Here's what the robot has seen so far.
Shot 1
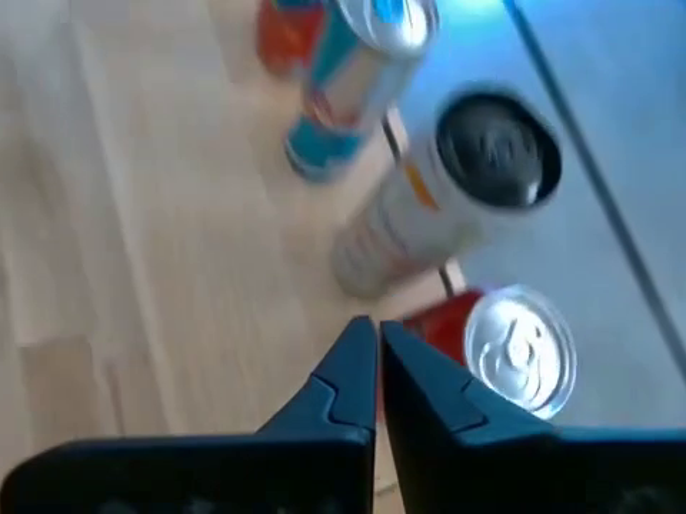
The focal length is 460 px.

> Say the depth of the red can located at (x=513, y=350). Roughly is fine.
I'd estimate 7 inches.
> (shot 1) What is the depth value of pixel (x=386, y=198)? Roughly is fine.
I'd estimate 9 inches.
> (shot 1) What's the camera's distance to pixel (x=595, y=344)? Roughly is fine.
It's roughly 56 inches from the lens.
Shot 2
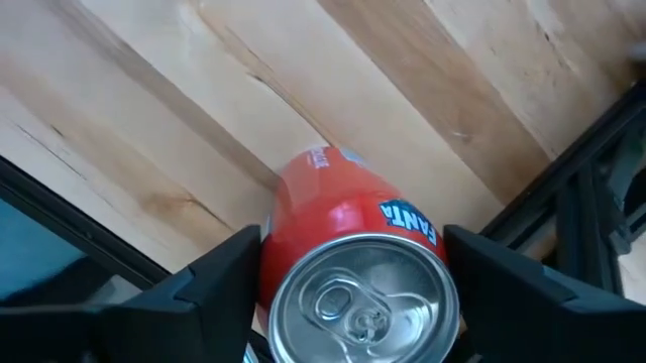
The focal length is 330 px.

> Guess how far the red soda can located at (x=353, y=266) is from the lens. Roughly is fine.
The camera is 3 inches from the red soda can located at (x=353, y=266).
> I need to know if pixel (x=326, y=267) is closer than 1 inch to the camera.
no
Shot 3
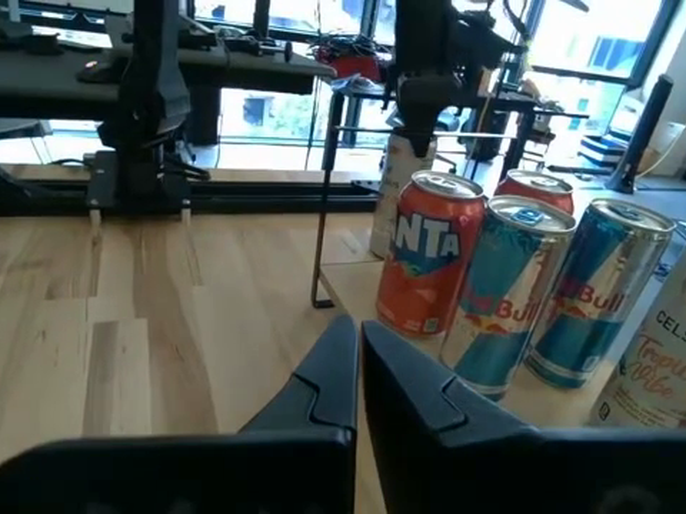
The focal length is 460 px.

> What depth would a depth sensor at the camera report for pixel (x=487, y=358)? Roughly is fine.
It's roughly 12 inches from the lens.
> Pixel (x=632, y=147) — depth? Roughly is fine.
Estimated at 164 inches.
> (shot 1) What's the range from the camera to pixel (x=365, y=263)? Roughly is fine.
It's about 10 inches away.
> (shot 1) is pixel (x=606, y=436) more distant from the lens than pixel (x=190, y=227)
no
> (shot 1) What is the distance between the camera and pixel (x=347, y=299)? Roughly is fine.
The depth is 12 inches.
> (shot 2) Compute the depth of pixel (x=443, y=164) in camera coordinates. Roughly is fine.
8 inches or so.
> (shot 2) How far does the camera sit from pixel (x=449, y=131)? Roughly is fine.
I'd estimate 8 inches.
